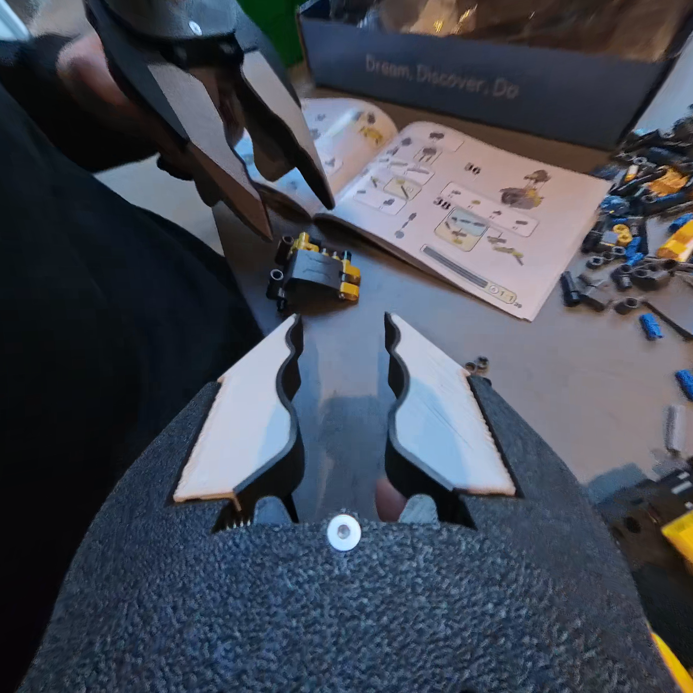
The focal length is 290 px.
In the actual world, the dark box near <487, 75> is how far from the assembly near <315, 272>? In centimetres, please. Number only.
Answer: 22.0
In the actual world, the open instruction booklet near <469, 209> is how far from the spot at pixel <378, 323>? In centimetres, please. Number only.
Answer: 11.5
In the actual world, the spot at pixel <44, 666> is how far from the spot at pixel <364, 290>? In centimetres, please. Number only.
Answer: 19.6
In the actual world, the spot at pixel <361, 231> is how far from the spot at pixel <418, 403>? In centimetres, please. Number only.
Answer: 17.0
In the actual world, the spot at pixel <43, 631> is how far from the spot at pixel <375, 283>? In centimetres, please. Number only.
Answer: 23.3
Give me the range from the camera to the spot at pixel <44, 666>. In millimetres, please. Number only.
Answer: 41
